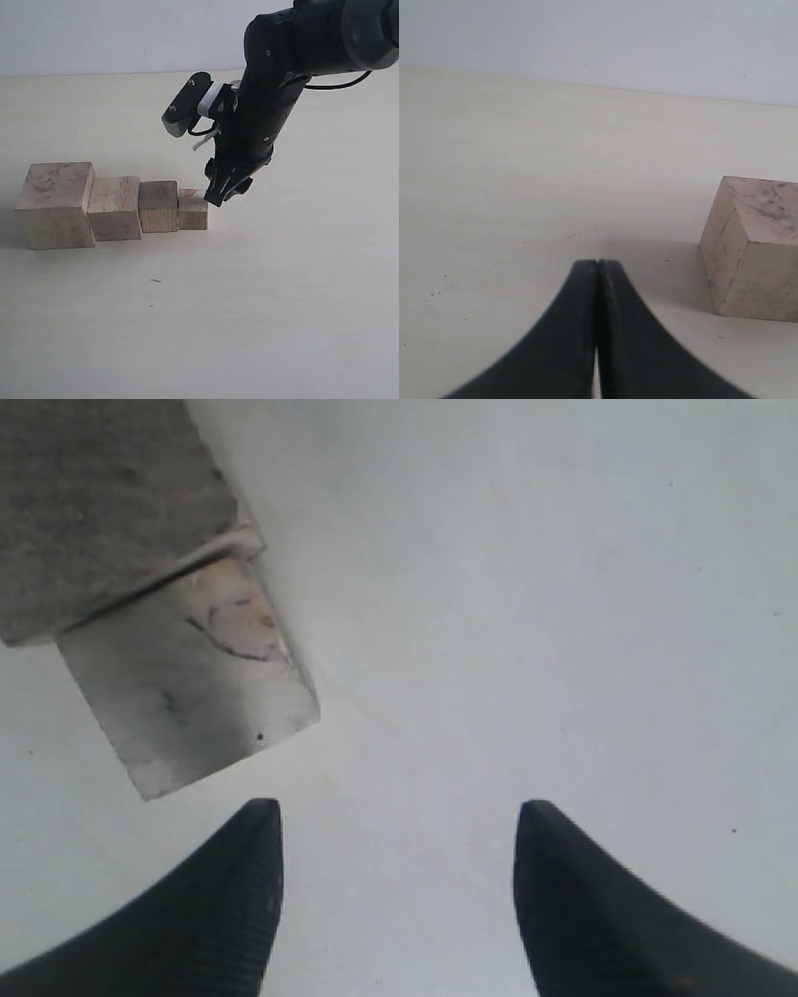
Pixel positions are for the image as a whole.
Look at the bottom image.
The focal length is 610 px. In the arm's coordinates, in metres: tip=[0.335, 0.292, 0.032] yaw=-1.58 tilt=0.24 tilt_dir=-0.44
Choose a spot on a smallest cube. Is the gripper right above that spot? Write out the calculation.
Smallest cube: pixel (198, 679)
Going straight down, the gripper lands at: (374, 768)
Error right in the image ≈ -0.038 m
Error up in the image ≈ 0.030 m
Image right, in the arm's axes = (cos(yaw), sin(yaw)) = (cos(-1.58), sin(-1.58)) = (-0.009, -1.000)
Image up, in the arm's axes = (-sin(yaw), cos(yaw)) = (1.000, -0.009)
Move = error right · image right + error up · image up = -0.038 · (-0.009, -1.000) + 0.030 · (1.000, -0.009) = (0.030, 0.038) m
Goal = tip + move = (0.335, 0.292) + (0.030, 0.038) = (0.365, 0.330) m
Length of the move = √(0.030² + 0.038²) = 0.048 m
Lined up (within 0.02 m)? 0.048 ≥ 0.02, so no
